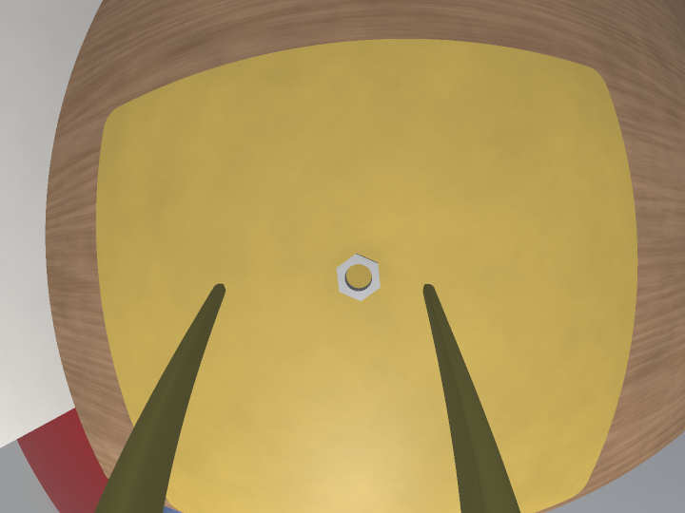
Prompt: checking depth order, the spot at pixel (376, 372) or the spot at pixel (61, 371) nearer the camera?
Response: The spot at pixel (376, 372).

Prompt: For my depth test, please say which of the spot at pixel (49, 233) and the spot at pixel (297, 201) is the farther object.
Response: The spot at pixel (49, 233).

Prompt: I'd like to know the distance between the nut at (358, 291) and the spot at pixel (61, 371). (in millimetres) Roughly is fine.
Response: About 546 mm.

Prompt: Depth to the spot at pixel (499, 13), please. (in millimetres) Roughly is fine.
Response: About 128 mm.

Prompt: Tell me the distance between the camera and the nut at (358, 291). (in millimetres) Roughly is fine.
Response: About 132 mm.

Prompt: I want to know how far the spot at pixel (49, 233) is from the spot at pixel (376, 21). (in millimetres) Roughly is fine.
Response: About 318 mm.

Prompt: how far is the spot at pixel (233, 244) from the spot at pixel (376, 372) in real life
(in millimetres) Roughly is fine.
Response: About 103 mm.

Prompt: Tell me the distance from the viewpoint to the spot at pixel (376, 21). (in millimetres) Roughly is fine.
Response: About 136 mm.

